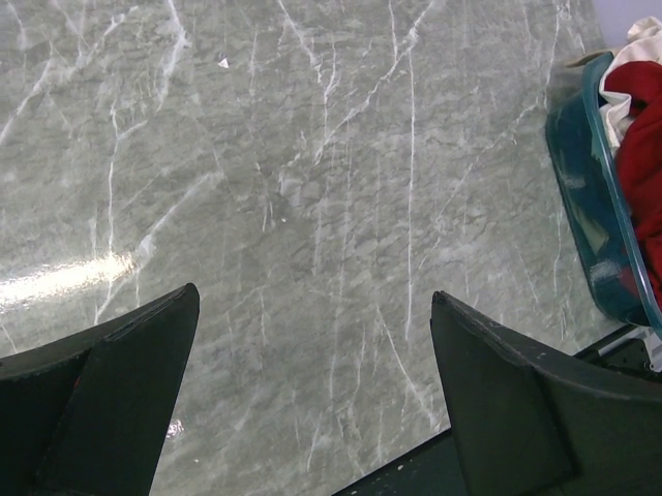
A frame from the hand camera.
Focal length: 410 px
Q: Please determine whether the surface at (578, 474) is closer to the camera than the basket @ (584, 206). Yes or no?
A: Yes
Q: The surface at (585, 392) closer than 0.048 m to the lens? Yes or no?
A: No
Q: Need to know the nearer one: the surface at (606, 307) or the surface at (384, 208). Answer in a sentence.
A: It's the surface at (384, 208).
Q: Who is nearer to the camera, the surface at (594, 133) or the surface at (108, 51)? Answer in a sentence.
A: Pretty sure it's the surface at (108, 51).
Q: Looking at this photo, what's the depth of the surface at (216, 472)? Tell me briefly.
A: Looks like 0.332 m.
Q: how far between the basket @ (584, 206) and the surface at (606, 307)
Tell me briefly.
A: Somewhere around 0.135 m.
